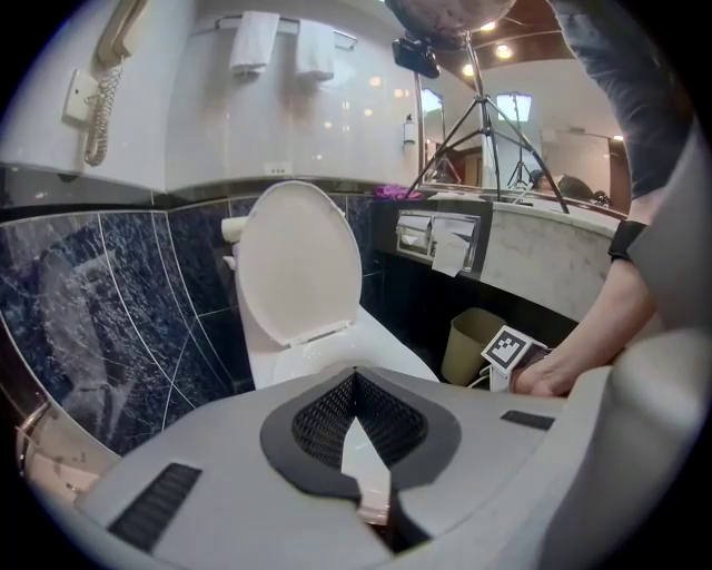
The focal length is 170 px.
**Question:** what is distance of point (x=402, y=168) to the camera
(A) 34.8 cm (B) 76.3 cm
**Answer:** (B) 76.3 cm

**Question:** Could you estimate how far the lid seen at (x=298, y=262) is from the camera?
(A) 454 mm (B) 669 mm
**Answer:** (A) 454 mm

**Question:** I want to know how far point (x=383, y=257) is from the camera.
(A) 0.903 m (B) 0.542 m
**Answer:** (A) 0.903 m

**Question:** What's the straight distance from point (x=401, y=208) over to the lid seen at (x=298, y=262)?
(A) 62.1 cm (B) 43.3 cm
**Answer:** (B) 43.3 cm

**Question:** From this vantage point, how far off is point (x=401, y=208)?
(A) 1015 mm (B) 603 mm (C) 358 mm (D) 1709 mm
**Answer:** (B) 603 mm

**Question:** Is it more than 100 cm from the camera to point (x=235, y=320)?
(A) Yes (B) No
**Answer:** (B) No

